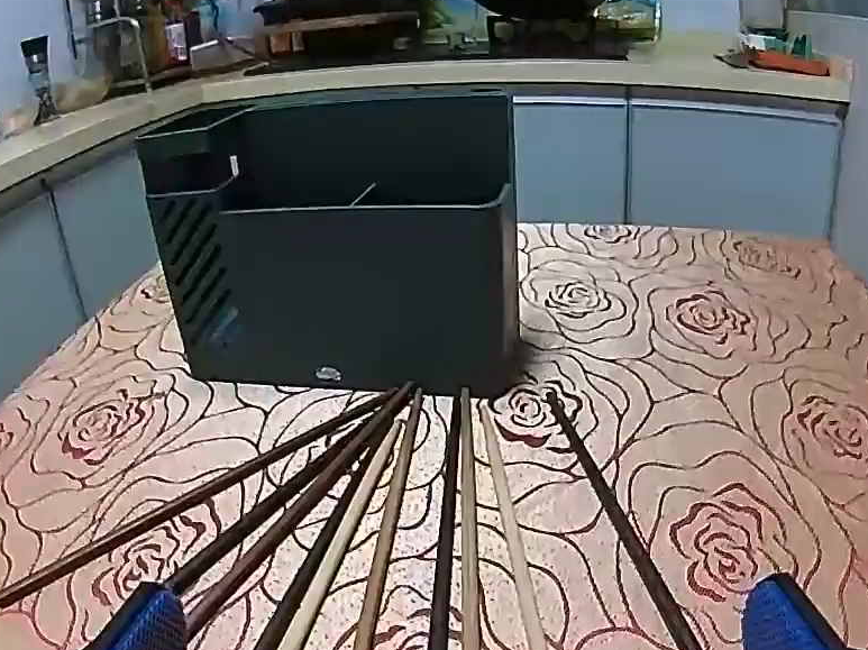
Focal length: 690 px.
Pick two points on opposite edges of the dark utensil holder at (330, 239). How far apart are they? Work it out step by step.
Real size ≈ 16.7 cm
Edge pixels: (322, 101), (335, 385)
Size in the image = sqrt((335 - 322)^2 + (385 - 101)^2) = 284 px
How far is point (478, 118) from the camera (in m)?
0.349
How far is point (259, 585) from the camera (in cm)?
27.9
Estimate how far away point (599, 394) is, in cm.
39.2
